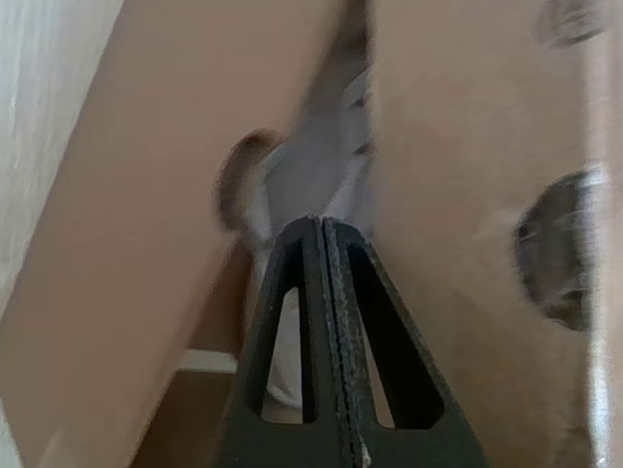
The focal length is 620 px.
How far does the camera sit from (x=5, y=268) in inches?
10.98

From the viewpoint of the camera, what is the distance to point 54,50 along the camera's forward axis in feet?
0.824

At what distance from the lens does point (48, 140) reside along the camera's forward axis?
26.6 cm

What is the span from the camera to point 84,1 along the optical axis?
25.1 cm

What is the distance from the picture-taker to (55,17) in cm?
24.6
